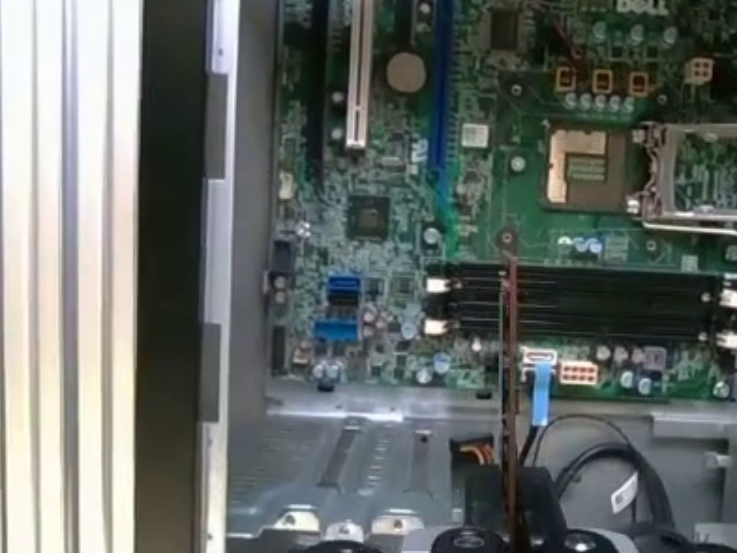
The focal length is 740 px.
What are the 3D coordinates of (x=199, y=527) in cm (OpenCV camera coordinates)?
(-5.4, 8.1, 24.4)

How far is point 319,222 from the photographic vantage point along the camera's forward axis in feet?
1.264

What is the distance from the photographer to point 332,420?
15.25 inches

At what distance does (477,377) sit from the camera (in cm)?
38.3

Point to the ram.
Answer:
[509,373]

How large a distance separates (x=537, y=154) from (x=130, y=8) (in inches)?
8.69

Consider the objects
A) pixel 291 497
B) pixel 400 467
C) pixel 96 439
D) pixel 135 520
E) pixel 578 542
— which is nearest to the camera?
pixel 578 542

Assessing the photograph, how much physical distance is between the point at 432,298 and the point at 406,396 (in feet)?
0.194

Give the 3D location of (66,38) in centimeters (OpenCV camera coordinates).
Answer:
(-15.3, -12.2, 39.8)

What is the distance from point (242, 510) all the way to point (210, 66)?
0.150 meters

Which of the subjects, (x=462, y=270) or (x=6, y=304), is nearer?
(x=462, y=270)

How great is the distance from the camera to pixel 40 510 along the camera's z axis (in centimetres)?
42.6

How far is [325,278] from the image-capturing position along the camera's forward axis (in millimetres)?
387

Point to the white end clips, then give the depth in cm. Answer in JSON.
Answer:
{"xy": [734, 300], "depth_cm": 34.9}

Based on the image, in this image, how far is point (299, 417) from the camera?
0.395 m

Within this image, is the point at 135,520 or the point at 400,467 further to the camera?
the point at 400,467

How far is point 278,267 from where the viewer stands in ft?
1.257

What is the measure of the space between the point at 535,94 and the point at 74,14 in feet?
0.783

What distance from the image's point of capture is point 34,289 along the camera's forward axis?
1.364 ft
